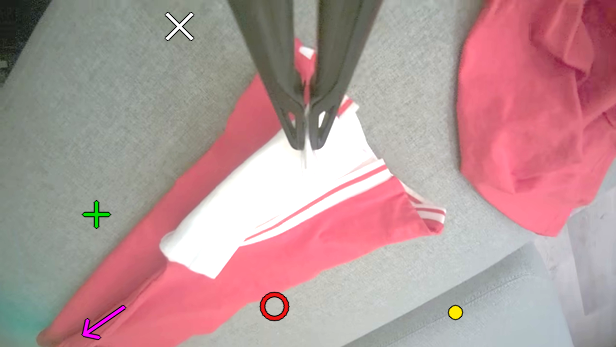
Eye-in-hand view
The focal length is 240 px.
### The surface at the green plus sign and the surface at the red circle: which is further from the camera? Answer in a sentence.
The surface at the red circle is further away.

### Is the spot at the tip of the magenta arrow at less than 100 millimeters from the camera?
No

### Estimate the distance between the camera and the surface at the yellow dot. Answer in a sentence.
The camera is 412 millimeters from the surface at the yellow dot.

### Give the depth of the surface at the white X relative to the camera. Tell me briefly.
Roughly 138 millimeters.

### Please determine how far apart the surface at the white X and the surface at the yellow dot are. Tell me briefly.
Around 562 millimeters, point to point.

